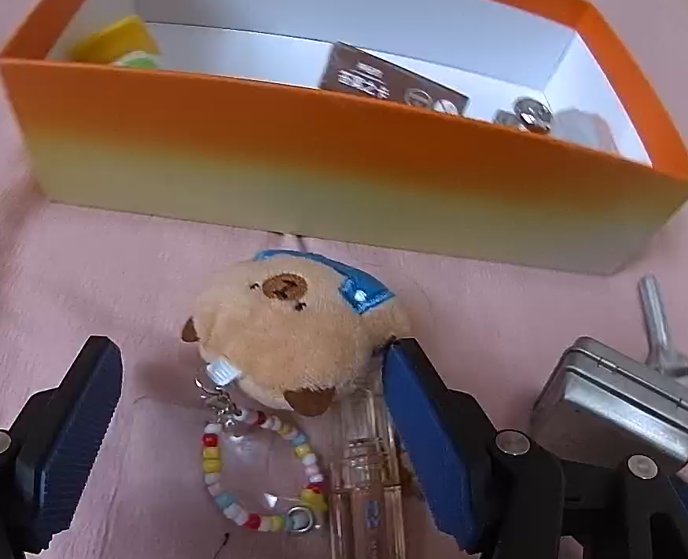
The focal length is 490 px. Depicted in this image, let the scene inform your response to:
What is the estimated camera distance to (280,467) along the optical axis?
0.419 ft

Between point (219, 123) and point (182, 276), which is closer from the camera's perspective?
point (219, 123)

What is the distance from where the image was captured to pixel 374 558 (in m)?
0.12

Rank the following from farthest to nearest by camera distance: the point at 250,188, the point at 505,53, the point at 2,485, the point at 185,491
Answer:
the point at 505,53 → the point at 250,188 → the point at 185,491 → the point at 2,485

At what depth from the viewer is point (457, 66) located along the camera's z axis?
24.1 cm

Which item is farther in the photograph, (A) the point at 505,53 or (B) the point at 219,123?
(A) the point at 505,53

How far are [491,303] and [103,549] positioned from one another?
14.9 cm

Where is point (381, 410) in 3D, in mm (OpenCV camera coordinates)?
(12, 37, 135)

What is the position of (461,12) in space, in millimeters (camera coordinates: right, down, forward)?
(65, -130, 213)

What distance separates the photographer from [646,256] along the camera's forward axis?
208mm

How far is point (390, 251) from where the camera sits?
0.17m

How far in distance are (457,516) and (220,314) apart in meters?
0.07

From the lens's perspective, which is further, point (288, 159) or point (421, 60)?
point (421, 60)

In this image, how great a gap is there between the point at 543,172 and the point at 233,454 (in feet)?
0.40

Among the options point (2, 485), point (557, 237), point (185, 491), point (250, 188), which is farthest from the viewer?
point (557, 237)

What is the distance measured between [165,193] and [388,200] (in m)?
0.07

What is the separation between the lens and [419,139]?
127 mm

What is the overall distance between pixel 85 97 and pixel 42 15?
42 mm

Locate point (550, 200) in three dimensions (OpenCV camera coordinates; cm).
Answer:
(7.0, -2.4, 15.0)

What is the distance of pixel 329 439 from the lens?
0.441ft

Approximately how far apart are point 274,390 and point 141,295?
60 mm

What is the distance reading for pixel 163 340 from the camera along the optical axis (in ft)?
0.45

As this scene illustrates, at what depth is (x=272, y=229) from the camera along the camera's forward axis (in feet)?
0.54
